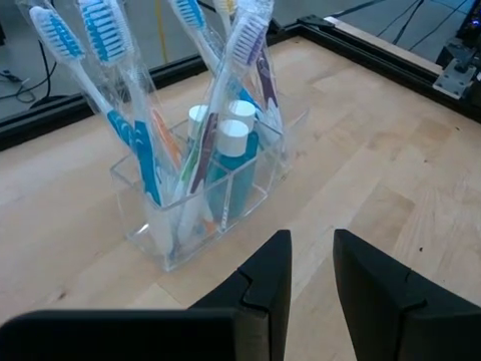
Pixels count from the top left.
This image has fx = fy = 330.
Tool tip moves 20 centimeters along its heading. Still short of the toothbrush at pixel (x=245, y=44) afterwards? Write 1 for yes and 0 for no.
0
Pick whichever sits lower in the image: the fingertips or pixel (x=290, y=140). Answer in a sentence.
The fingertips are lower in the image.
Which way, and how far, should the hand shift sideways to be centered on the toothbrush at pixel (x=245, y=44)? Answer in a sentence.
The arm's lateral step to align the jaws with the toothbrush at pixel (x=245, y=44) is 3.1 centimeters left.
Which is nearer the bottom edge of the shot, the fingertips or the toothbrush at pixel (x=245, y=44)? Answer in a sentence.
The fingertips are closer to the bottom edge than the toothbrush at pixel (x=245, y=44).
